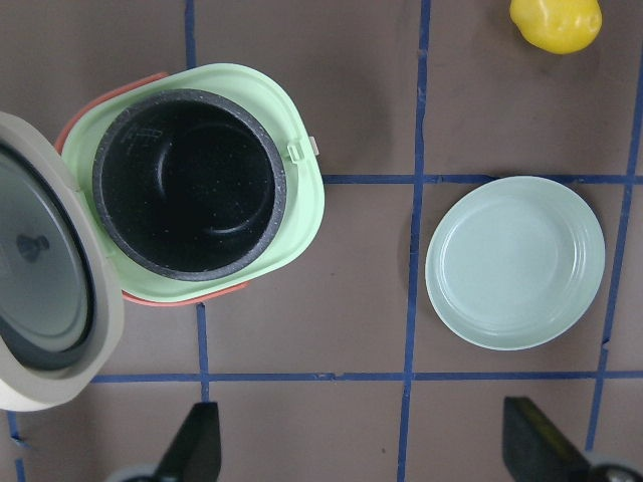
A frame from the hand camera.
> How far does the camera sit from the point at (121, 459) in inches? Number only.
22
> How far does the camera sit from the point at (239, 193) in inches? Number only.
18
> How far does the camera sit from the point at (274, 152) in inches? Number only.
13
